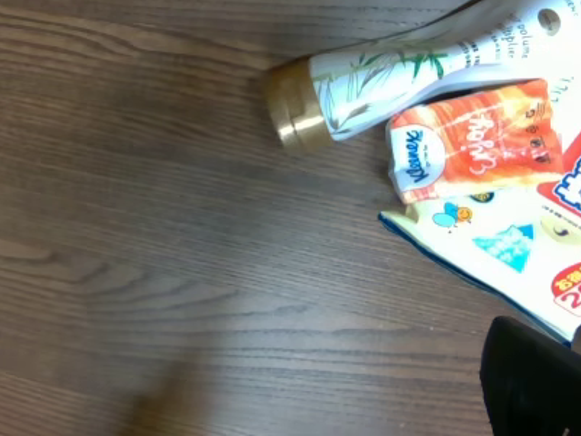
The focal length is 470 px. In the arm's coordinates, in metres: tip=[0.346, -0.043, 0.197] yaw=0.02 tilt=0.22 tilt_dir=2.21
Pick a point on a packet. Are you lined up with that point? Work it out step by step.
Packet: at (475, 144)
Where the gripper would land: (268, 141)
Offset right in the image ≈ 0.105 m
Offset up in the image ≈ 0.012 m
Image right, in the arm's axes = (cos(yaw), sin(yaw)) = (cos(0.02), sin(0.02)) = (1.000, 0.020)
Image up, in the arm's axes = (-sin(yaw), cos(yaw)) = (-0.020, 1.000)
Move = offset right × image right + offset up × image up = 0.105 × (1.000, 0.020) + 0.012 × (-0.020, 1.000) = (0.105, 0.014) m
Goal = tip + move = (0.346, -0.043) + (0.105, 0.014) = (0.451, -0.029) m
Length of the move = √(0.105² + 0.014²) = 0.106 m
Lined up (within 0.02 m)? 0.106 ≥ 0.02, so no
